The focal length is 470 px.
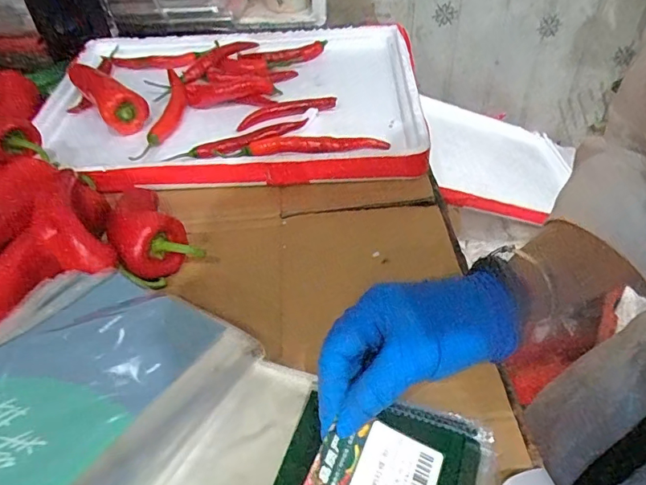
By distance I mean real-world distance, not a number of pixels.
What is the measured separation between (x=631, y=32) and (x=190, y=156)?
94.7 centimetres

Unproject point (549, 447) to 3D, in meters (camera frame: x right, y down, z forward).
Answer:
(0.251, 0.227, 0.524)

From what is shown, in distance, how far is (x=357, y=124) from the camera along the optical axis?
512 mm

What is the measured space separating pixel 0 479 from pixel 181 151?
0.336 m

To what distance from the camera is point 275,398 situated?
0.313 metres

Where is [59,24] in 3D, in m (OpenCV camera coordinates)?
(-0.347, -0.287, 0.621)

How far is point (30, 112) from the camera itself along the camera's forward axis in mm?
627

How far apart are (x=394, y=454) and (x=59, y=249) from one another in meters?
0.276

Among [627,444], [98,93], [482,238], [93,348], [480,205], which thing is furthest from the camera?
[482,238]

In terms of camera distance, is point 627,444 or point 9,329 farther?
point 627,444

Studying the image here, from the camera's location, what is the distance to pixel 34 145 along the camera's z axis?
0.439 metres

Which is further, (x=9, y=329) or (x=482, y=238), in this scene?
(x=482, y=238)

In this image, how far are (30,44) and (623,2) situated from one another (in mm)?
1102

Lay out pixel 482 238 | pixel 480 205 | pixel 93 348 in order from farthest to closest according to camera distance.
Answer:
pixel 482 238 → pixel 480 205 → pixel 93 348

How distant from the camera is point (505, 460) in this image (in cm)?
28.4

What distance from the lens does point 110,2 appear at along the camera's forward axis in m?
0.748

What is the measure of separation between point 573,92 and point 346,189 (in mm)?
820

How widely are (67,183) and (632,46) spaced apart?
1081 mm

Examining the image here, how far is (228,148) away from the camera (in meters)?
0.488

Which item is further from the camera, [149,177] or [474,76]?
[474,76]

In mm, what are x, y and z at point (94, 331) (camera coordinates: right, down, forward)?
(-147, 57, 303)

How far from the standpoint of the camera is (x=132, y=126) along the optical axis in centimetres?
52.4

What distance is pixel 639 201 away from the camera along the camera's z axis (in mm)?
300
